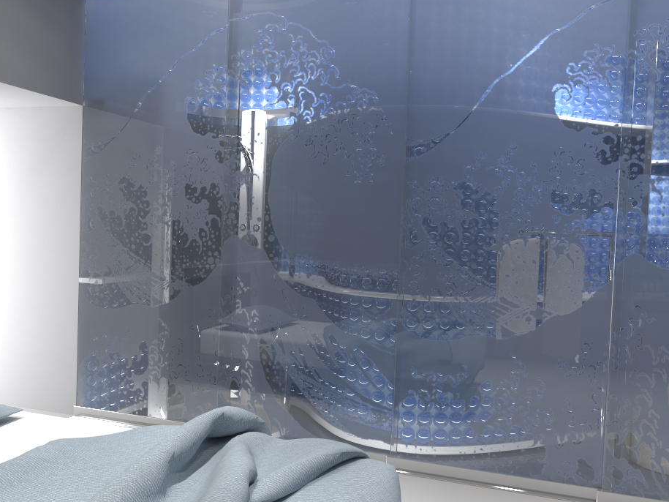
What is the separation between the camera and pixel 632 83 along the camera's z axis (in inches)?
119

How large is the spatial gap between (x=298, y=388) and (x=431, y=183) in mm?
1361

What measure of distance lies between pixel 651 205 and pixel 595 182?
27 cm

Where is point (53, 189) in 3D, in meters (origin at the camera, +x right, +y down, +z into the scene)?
(-1.83, -0.40, 4.22)

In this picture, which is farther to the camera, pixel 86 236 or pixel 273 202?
pixel 86 236

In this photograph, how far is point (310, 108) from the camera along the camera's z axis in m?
3.60

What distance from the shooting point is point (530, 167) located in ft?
10.5

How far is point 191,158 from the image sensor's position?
3872mm

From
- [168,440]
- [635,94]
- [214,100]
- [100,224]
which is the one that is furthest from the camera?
[100,224]

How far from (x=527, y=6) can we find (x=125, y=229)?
2.63 m

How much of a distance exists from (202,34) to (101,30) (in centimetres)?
71

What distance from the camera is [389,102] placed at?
3455 millimetres

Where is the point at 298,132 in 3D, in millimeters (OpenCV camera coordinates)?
(-200, -660, 3623)

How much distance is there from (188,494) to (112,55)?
2.98m

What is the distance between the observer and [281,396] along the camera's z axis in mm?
3700

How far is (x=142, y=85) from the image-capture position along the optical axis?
13.0ft

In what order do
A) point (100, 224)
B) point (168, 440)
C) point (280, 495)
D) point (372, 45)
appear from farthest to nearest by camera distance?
point (100, 224)
point (372, 45)
point (168, 440)
point (280, 495)

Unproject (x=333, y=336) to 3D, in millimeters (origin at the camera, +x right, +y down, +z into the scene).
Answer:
(-4, 476, 3590)

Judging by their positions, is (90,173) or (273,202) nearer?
(273,202)

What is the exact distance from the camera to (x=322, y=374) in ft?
11.9

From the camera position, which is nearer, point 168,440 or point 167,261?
point 168,440

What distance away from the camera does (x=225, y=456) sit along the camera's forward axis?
210cm

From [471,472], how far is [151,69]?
116 inches
